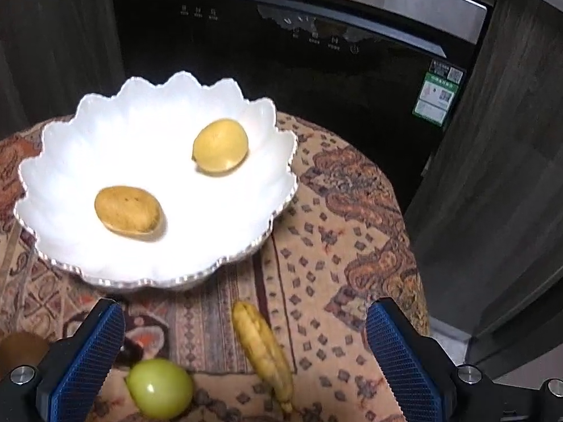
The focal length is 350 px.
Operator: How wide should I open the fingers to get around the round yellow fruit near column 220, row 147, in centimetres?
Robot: 6.3cm
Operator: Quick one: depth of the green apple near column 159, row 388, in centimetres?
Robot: 21.4cm
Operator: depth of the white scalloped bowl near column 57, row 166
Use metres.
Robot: 0.351m
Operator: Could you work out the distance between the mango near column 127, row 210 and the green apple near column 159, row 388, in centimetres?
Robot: 16.6cm
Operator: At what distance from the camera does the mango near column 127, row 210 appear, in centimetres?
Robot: 31.4cm
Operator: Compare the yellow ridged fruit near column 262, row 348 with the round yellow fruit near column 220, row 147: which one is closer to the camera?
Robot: the yellow ridged fruit
